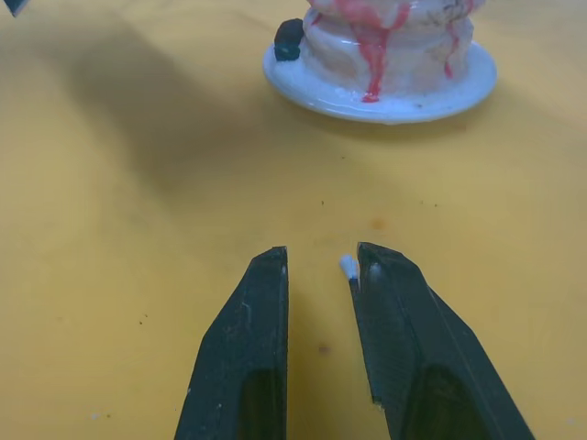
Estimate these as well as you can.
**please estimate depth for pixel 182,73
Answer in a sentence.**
In this image, the depth of pixel 182,73 is roughly 0.209 metres.

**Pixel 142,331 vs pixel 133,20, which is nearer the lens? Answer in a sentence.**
Of pixel 142,331 and pixel 133,20, the one in front from the camera's view is pixel 142,331.

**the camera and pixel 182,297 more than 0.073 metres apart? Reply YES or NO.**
YES

